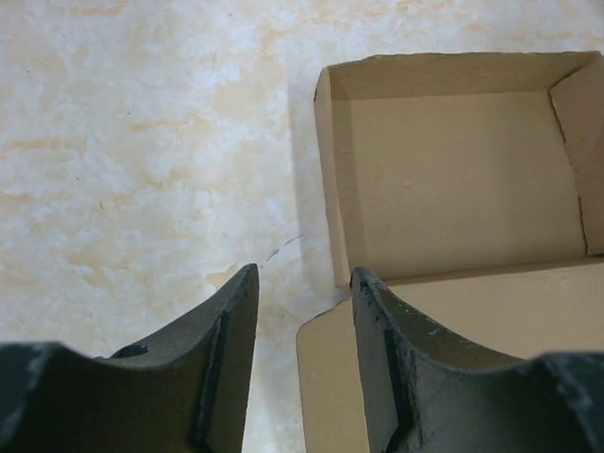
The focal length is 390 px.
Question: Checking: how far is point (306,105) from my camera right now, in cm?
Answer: About 38.4 centimetres from the camera.

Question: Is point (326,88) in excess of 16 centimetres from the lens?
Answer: Yes

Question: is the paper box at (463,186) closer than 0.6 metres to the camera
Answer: Yes

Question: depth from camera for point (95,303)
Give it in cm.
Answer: The depth is 33.9 centimetres.

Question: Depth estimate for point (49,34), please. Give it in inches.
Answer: That's 15.0 inches.

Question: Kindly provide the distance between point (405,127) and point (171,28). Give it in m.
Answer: That's roughly 0.252 metres.

